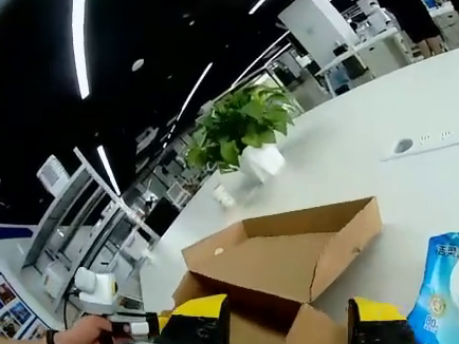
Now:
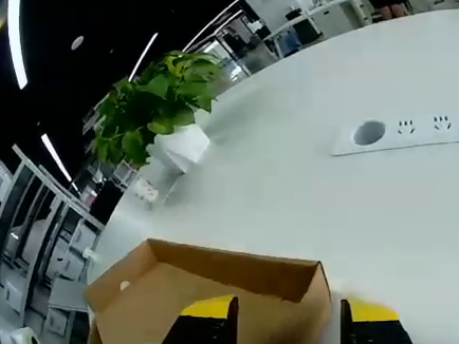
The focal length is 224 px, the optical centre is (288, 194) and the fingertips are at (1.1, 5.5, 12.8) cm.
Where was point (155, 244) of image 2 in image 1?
[248, 222]
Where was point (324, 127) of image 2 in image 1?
[375, 142]
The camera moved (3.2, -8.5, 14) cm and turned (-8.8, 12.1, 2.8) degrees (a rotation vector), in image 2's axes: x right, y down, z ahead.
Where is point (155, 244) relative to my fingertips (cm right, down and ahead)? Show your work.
Same point in image 1: (248, 222)
Lens distortion: too large to triangulate
Estimated depth: about 27.1 cm
Right of the camera: about -18.7 cm
Down from the camera: about 7.1 cm
From the fingertips = (right, down, depth) - fingertips = (-18.7, 7.1, 27.1) - (1.1, 5.5, 12.8) = (-19.8, 1.6, 14.3) cm
Between the fingers? no
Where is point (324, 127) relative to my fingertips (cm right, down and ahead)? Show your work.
Same point in image 1: (375, 142)
Lens distortion: too large to triangulate
Estimated depth: about 30.2 cm
Right of the camera: about 5.1 cm
Down from the camera: about -9.5 cm
From the fingertips = (right, down, depth) - fingertips = (5.1, -9.5, 30.2) - (1.1, 5.5, 12.8) = (4.0, -15.0, 17.4) cm
Between the fingers? no
